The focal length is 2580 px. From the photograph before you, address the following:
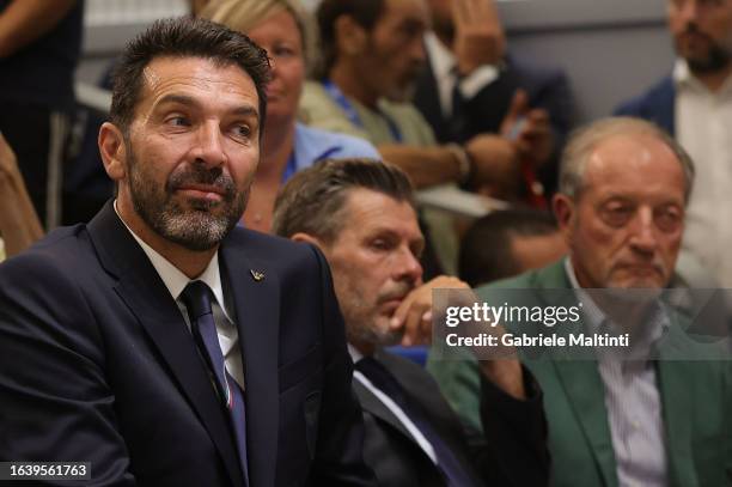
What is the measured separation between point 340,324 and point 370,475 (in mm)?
221

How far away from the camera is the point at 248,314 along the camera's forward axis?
3.38 m

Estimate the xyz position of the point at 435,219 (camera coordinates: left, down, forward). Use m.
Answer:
(-0.19, -0.07, 7.01)

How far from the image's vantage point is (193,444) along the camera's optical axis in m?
3.12

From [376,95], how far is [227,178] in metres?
3.67

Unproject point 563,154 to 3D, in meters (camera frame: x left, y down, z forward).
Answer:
(-0.42, -0.19, 5.43)

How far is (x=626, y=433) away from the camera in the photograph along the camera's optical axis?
4457 mm

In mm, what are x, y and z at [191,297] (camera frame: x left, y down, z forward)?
(223, 69, 3299)

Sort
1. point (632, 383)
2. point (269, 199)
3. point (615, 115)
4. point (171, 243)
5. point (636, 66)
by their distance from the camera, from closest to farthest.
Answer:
point (171, 243), point (632, 383), point (269, 199), point (615, 115), point (636, 66)

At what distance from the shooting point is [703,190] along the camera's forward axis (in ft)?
22.6

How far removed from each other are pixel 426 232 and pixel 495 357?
6.83 feet

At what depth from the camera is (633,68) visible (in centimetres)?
873

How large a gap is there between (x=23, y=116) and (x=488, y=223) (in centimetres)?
139

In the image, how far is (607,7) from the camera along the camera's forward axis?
8.80 m

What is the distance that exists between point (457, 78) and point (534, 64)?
1.08 ft

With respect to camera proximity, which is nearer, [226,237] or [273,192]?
[226,237]

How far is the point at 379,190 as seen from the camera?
4.66 metres

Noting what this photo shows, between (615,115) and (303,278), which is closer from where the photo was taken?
(303,278)

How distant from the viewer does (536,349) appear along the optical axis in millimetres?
4250

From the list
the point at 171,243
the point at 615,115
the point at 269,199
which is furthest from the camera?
the point at 615,115

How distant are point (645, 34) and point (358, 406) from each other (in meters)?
5.14

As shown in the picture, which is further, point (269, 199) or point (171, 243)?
point (269, 199)

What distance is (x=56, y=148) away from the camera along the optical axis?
5.67 m
